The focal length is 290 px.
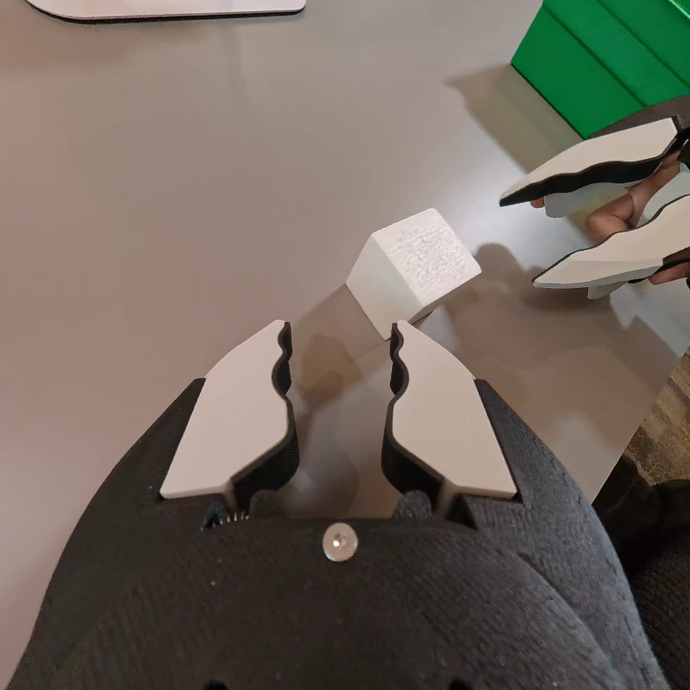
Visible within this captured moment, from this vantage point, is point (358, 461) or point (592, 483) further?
point (592, 483)

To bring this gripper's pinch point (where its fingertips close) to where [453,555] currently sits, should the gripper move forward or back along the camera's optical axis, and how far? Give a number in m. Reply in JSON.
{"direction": "back", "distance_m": 0.096}

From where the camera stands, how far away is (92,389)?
13.7cm

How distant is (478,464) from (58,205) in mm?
236

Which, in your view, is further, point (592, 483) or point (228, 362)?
point (592, 483)

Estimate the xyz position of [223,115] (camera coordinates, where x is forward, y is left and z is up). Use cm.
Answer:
(21.2, 8.9, 16.8)

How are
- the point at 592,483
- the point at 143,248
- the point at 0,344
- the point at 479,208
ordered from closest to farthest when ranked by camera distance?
the point at 0,344 → the point at 143,248 → the point at 592,483 → the point at 479,208

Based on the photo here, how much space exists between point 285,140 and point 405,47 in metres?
0.213

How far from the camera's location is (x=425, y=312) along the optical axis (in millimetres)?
169

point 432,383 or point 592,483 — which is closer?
point 432,383

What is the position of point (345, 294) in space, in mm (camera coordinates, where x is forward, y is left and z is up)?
(191, -1, 33)

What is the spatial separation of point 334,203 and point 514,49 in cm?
39.1

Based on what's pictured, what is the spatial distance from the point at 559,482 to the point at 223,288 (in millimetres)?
172

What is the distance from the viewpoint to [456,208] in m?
0.246

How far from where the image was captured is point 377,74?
278 millimetres

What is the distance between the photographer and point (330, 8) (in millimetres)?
294

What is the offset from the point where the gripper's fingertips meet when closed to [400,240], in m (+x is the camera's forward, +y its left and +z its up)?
(0.008, -0.030, 0.045)

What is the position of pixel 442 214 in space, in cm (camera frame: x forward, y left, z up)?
(23.9, -8.1, 10.8)

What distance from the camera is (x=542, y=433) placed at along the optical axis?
19.6 centimetres

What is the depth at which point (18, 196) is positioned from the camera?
15.6 cm

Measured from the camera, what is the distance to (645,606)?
19.2cm

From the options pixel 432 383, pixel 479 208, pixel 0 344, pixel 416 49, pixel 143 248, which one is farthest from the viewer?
pixel 416 49

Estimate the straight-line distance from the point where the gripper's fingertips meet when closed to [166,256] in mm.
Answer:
112

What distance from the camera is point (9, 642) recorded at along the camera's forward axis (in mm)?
105

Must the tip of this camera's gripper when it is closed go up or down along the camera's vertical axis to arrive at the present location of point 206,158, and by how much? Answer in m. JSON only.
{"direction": "up", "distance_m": 0.117}

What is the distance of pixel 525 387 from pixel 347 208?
0.599 ft
